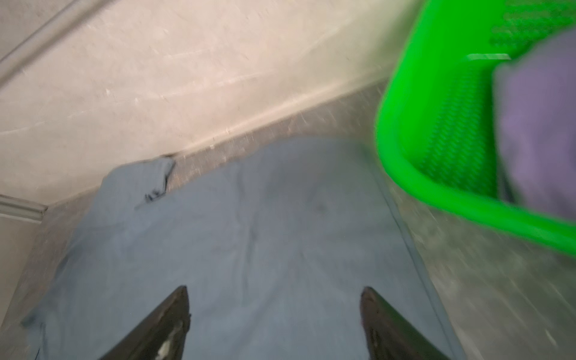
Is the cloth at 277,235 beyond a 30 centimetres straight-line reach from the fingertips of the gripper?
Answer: No.
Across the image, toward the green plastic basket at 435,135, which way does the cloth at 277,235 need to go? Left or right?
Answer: Right.
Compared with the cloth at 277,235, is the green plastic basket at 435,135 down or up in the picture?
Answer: Up.
